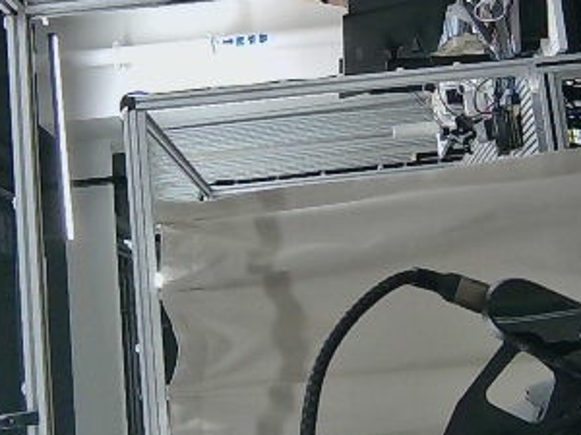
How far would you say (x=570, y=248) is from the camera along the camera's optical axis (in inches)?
76.15

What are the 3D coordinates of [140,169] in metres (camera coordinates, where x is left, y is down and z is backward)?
(0.343, -0.111, -2.081)

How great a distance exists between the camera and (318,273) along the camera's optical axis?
1.976 meters

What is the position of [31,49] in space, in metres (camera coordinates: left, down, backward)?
(0.418, -0.274, -1.481)

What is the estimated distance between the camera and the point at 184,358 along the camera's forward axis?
78.44 inches

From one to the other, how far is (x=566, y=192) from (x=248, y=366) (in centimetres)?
80.1

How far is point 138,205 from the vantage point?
6.731 feet

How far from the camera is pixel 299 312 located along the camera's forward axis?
1978mm

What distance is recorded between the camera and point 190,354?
1993mm

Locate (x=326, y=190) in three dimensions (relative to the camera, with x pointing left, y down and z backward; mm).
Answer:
(-81, -61, -2000)

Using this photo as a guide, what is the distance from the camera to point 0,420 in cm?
135.3

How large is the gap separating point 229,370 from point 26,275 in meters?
0.697

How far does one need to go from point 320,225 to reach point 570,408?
1.598 metres

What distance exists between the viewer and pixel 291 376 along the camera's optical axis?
6.469 ft

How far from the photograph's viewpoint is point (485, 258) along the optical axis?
6.383 ft

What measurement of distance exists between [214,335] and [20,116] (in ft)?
2.453
